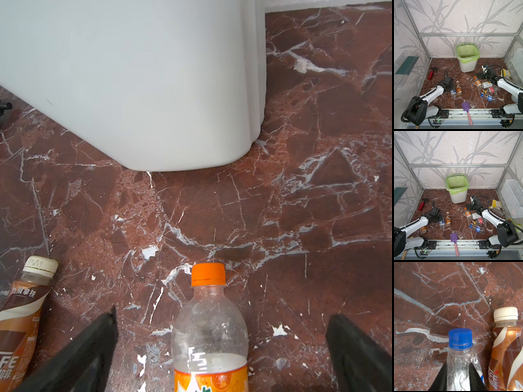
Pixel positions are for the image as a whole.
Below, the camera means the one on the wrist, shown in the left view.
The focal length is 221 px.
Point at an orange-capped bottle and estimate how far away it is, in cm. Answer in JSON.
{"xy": [208, 339], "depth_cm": 15.9}
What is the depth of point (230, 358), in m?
0.16
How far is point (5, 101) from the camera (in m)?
0.47
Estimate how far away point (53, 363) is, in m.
0.07
